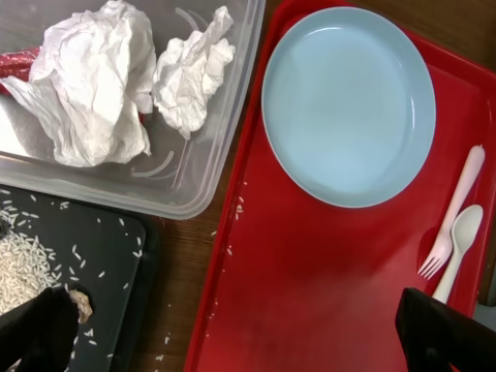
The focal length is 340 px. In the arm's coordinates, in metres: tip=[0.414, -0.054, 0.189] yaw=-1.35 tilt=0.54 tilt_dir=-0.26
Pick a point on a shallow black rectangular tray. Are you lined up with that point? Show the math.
Shallow black rectangular tray: pixel (117, 270)
Going straight down, the gripper lands at: (173, 229)
Offset right in the image ≈ -0.045 m
Offset up in the image ≈ -0.032 m
Image right, in the arm's axes = (cos(yaw), sin(yaw)) = (cos(-1.35), sin(-1.35)) = (0.219, -0.976)
Image up, in the arm's axes = (-sin(yaw), cos(yaw)) = (0.976, 0.219)
Move = offset right · image right + offset up · image up = -0.045 · (0.219, -0.976) + (-0.032) · (0.976, 0.219) = (-0.041, 0.037) m
New position = tip + move = (0.414, -0.054) + (-0.041, 0.037) = (0.373, -0.017) m
Length of the move = √((-0.041)² + 0.037²) = 0.055 m
Lined up (within 0.02 m)? 0.055 ≥ 0.02, so no
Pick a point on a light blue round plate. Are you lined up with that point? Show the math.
Light blue round plate: pixel (348, 103)
Going straight down, the gripper lands at: (173, 229)
Offset right in the image ≈ 0.167 m
Offset up in the image ≈ 0.121 m
Image right, in the arm's axes = (cos(yaw), sin(yaw)) = (cos(-1.35), sin(-1.35)) = (0.219, -0.976)
Image up, in the arm's axes = (-sin(yaw), cos(yaw)) = (0.976, 0.219)
Move = offset right · image right + offset up · image up = 0.167 · (0.219, -0.976) + 0.121 · (0.976, 0.219) = (0.155, -0.136) m
New position = tip + move = (0.414, -0.054) + (0.155, -0.136) = (0.569, -0.190) m
Length of the move = √(0.155² + (-0.136)²) = 0.206 m
Lined up (within 0.02 m)? 0.206 ≥ 0.02, so no
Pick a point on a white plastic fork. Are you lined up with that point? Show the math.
White plastic fork: pixel (452, 211)
Going straight down, the gripper lands at: (173, 229)
Offset right in the image ≈ 0.296 m
Offset up in the image ≈ 0.016 m
Image right, in the arm's axes = (cos(yaw), sin(yaw)) = (cos(-1.35), sin(-1.35)) = (0.219, -0.976)
Image up, in the arm's axes = (-sin(yaw), cos(yaw)) = (0.976, 0.219)
Move = offset right · image right + offset up · image up = 0.296 · (0.219, -0.976) + 0.016 · (0.976, 0.219) = (0.080, -0.285) m
New position = tip + move = (0.414, -0.054) + (0.080, -0.285) = (0.494, -0.339) m
Length of the move = √(0.080² + (-0.285)²) = 0.296 m
Lined up (within 0.02 m)? 0.296 ≥ 0.02, so no
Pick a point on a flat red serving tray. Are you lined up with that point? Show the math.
Flat red serving tray: pixel (320, 289)
Going straight down, the gripper lands at: (173, 229)
Offset right in the image ≈ 0.141 m
Offset up in the image ≈ -0.060 m
Image right, in the arm's axes = (cos(yaw), sin(yaw)) = (cos(-1.35), sin(-1.35)) = (0.219, -0.976)
Image up, in the arm's axes = (-sin(yaw), cos(yaw)) = (0.976, 0.219)
Move = offset right · image right + offset up · image up = 0.141 · (0.219, -0.976) + (-0.060) · (0.976, 0.219) = (-0.028, -0.151) m
New position = tip + move = (0.414, -0.054) + (-0.028, -0.151) = (0.386, -0.205) m
Length of the move = √((-0.028)² + (-0.151)²) = 0.154 m
Lined up (within 0.02 m)? 0.154 ≥ 0.02, so no
